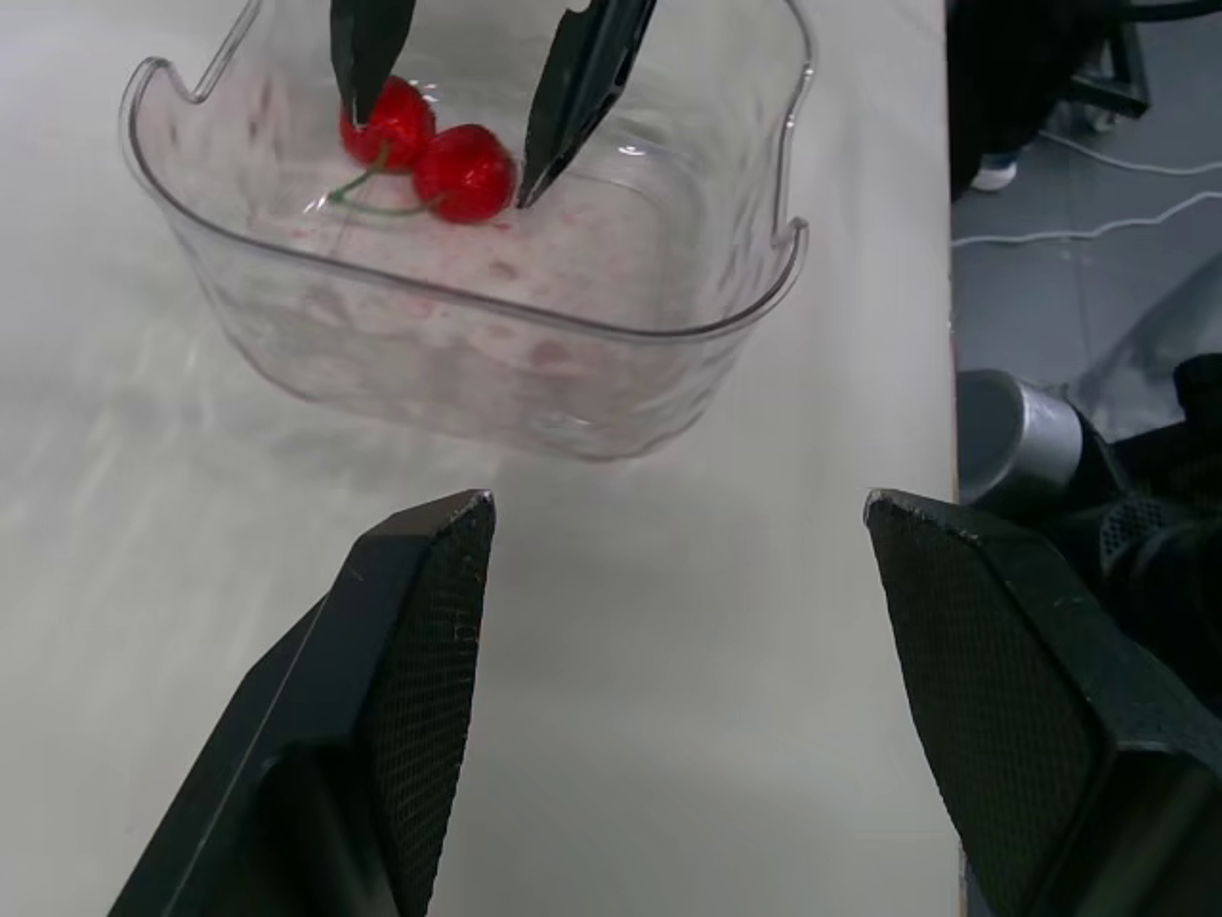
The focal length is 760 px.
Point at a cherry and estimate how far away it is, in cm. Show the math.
Location: (401, 128)
Edges: (353, 156), (426, 104)
Apparent size = √((426 - 353)² + (156 - 104)²) = 90 px
True size ≈ 3.0 cm
Distance from the camera = focal length · true size / apparent size = 760 · 3.0 / 90 = 25.3 cm
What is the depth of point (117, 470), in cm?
19.1
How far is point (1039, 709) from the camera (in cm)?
6.4
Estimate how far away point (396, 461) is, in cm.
20.8
